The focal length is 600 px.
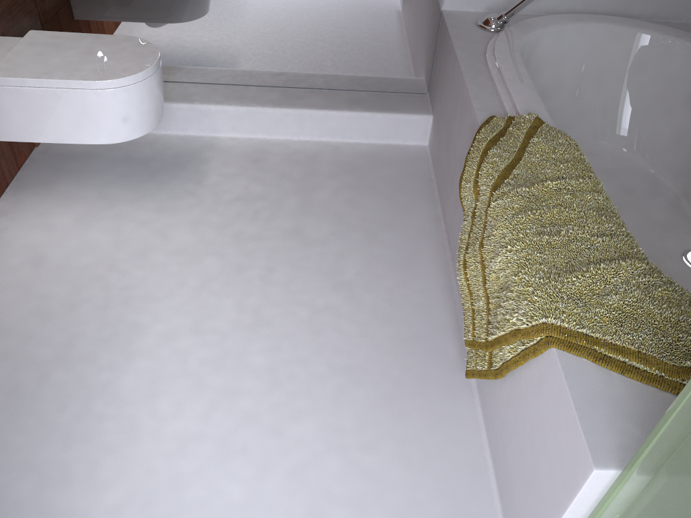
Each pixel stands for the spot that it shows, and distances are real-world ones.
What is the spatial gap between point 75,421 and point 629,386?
116 cm

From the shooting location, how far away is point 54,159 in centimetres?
212

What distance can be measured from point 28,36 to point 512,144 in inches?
58.6

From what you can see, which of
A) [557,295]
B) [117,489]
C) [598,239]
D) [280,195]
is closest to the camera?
[557,295]

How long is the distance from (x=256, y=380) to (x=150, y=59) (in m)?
1.00

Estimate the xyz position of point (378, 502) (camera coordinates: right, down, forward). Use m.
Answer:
(0.07, 0.52, 1.27)

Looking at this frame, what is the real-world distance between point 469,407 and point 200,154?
134 cm

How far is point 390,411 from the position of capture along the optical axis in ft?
4.70

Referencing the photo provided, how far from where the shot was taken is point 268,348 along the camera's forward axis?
155 centimetres

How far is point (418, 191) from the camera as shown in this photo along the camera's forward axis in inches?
82.6

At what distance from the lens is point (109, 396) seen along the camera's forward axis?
1.42 m

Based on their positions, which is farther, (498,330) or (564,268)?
(498,330)

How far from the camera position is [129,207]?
194 cm

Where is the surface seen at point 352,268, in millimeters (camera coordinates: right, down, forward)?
(21, 29, 1789)

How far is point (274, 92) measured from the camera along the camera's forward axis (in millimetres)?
2310

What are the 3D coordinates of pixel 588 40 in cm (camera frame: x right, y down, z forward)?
(84, -76, 207)

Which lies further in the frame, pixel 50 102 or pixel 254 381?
pixel 50 102

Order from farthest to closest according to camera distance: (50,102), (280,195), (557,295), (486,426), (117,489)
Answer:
(280,195) → (50,102) → (486,426) → (117,489) → (557,295)

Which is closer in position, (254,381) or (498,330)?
(498,330)

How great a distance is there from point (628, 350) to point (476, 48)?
124 cm

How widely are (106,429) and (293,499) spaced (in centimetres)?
46

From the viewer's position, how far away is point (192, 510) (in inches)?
48.5

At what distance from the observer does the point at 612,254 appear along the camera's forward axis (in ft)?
3.64
